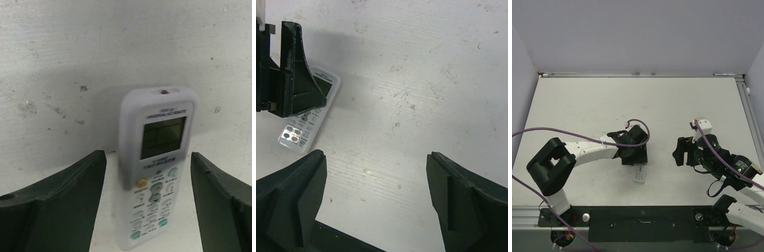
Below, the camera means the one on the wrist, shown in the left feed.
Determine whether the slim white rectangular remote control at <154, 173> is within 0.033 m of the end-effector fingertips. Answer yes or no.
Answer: yes
